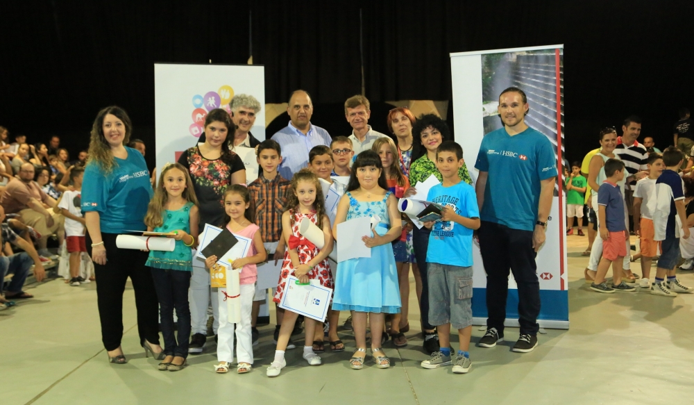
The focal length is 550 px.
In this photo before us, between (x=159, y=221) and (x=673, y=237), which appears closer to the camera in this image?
(x=159, y=221)

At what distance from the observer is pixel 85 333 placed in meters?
4.46

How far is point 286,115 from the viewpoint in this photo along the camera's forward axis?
10633mm

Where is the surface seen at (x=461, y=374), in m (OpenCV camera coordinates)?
(0.69, 1.04, 3.32)

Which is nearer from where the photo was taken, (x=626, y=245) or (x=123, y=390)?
(x=123, y=390)

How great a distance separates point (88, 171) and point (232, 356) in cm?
150

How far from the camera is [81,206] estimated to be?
3.51 metres

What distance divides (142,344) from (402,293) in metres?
1.90

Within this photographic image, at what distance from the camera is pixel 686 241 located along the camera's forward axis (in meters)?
6.72

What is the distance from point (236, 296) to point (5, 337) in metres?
2.26

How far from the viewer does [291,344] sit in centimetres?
404

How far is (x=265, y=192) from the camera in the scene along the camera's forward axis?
399cm

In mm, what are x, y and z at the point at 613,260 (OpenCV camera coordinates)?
(2716, 595, 5625)

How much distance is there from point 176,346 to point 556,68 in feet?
11.1

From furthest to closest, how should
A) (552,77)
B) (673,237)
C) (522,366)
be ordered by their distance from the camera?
(673,237) → (552,77) → (522,366)

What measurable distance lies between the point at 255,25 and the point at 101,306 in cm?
660

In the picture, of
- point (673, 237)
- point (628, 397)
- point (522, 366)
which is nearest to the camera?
point (628, 397)

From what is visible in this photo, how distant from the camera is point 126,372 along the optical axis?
3.51 m

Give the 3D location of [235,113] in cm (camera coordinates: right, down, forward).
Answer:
(-92, -73, 454)

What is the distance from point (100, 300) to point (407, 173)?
2311 millimetres

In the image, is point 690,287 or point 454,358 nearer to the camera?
point 454,358

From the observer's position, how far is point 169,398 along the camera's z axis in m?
3.03

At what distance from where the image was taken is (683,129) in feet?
31.7
